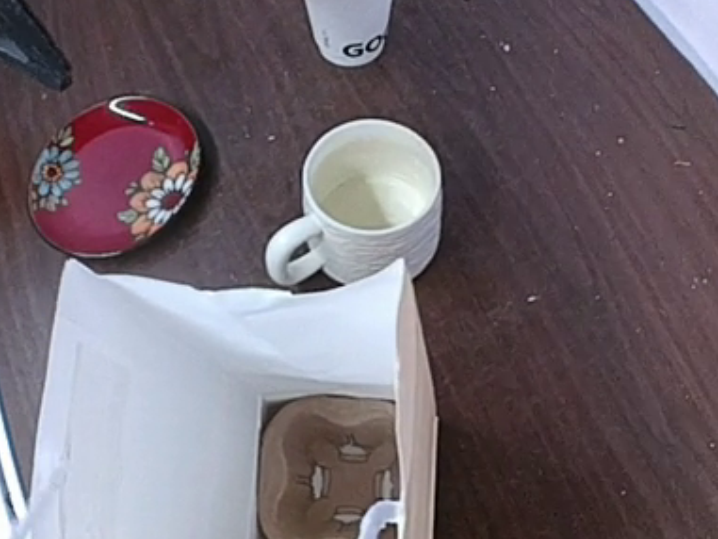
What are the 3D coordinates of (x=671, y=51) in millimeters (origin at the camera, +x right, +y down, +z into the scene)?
(318, -223, 573)

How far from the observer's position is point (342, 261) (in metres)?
0.440

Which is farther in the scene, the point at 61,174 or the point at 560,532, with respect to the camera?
the point at 61,174

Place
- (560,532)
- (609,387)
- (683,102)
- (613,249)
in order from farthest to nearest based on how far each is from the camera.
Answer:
(683,102) → (613,249) → (609,387) → (560,532)

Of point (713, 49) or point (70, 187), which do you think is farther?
point (713, 49)

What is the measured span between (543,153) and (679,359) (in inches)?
7.99

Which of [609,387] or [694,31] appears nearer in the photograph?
[609,387]

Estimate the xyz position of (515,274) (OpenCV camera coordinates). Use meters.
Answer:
(0.119, 0.003, 0.479)

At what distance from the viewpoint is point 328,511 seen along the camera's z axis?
0.389 metres

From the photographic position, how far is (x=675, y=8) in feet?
1.939

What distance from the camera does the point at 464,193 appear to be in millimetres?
508

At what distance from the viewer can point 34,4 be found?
625 millimetres

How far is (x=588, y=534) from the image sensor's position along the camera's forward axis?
1.312 feet

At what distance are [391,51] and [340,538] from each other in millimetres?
419

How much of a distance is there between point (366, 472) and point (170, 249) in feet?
0.765

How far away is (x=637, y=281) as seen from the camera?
474mm

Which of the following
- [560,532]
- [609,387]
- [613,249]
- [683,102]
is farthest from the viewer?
[683,102]

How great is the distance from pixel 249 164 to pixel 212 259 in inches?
3.51

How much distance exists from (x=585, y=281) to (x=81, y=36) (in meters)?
0.541

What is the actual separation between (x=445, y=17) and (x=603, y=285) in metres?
0.300

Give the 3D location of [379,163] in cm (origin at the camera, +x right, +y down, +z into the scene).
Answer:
(1.5, -7.7, 45.8)

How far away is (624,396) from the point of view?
43.8 centimetres

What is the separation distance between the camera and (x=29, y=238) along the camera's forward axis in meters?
0.502
